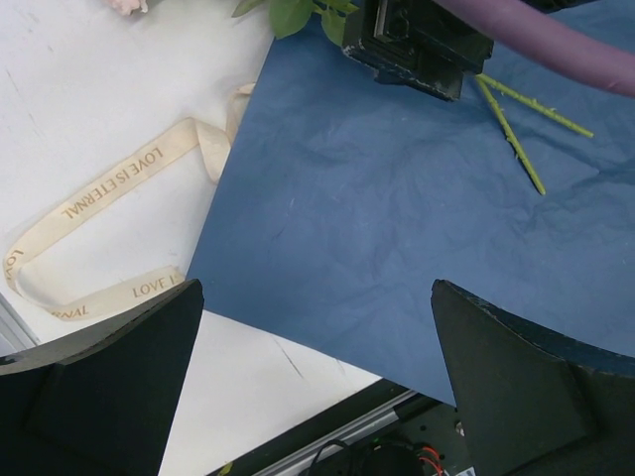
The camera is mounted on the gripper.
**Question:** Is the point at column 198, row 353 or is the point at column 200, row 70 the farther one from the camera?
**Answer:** point at column 198, row 353

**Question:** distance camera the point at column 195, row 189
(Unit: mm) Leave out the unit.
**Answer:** 356

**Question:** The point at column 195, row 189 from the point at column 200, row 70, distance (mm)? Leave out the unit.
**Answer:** 104

